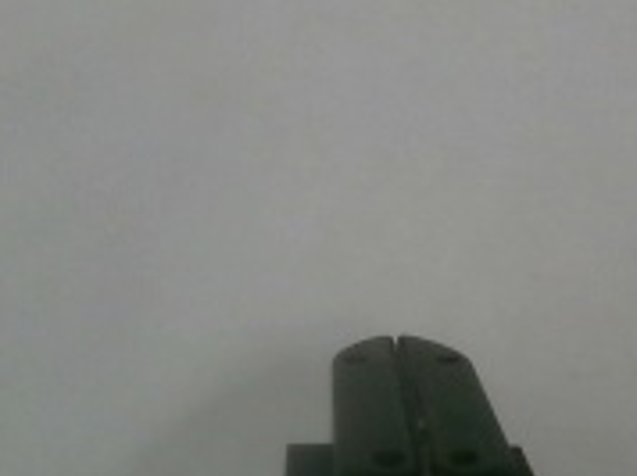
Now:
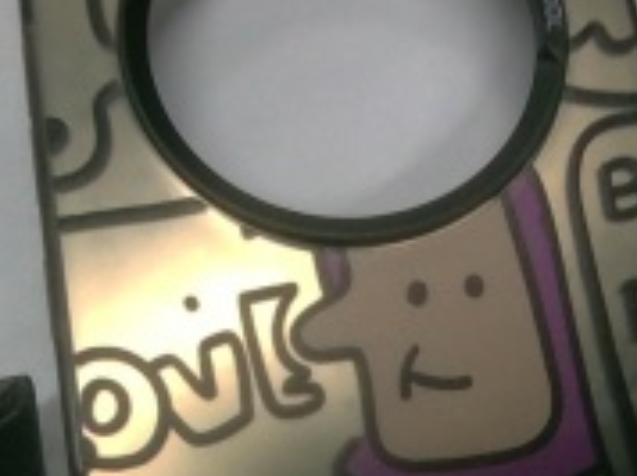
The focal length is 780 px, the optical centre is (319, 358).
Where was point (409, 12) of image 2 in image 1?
out of view
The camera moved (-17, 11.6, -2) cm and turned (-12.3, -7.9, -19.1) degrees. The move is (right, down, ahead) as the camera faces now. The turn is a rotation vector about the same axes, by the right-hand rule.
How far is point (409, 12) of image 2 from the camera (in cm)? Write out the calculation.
In image 1: out of view, so can't triangulate
Depth ~ 11.4 cm
